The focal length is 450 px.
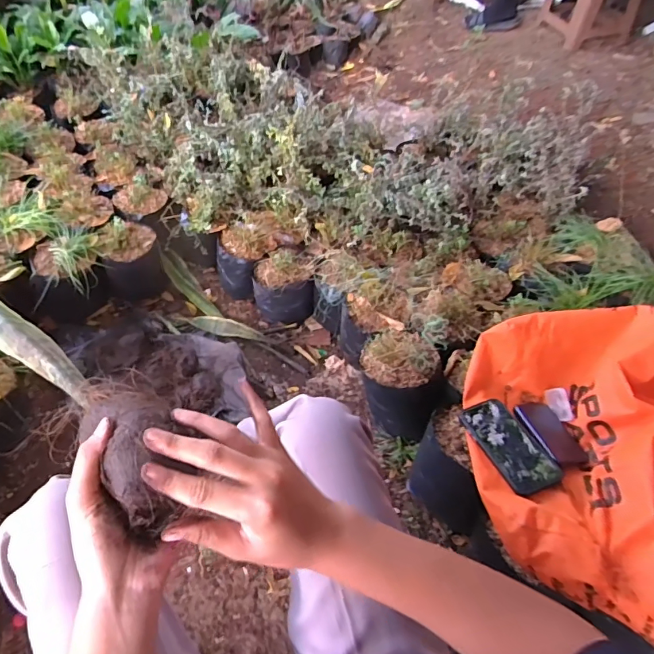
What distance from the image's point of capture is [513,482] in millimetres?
683

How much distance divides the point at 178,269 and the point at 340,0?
5.150 ft

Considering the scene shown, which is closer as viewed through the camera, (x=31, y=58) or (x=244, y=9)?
(x=31, y=58)

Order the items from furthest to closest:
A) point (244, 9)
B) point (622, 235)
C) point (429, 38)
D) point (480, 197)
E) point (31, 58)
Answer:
point (429, 38) > point (244, 9) > point (31, 58) > point (480, 197) > point (622, 235)

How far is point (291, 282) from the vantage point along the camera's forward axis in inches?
43.09

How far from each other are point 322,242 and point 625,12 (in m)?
1.797

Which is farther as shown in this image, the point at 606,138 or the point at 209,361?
the point at 606,138

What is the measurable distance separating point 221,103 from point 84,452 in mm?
1259

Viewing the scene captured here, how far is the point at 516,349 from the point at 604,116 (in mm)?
1296

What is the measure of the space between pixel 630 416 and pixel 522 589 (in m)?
0.440

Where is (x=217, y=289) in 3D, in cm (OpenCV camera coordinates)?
(-31.2, -11.1, 123.7)

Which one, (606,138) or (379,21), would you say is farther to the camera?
(379,21)

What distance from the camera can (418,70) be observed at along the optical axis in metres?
1.918

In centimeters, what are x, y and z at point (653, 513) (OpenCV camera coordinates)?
(39.1, 21.9, 61.2)

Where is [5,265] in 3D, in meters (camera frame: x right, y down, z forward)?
(-0.753, -0.146, 0.979)

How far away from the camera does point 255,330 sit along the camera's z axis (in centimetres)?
113.2

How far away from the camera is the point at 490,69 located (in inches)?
73.75

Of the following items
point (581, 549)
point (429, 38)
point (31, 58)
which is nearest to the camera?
point (581, 549)

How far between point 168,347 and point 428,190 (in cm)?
76.0

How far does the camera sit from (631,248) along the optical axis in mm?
1028

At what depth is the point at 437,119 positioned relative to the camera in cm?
139.8

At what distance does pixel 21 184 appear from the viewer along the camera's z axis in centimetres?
111.5

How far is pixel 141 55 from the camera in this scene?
4.698 feet
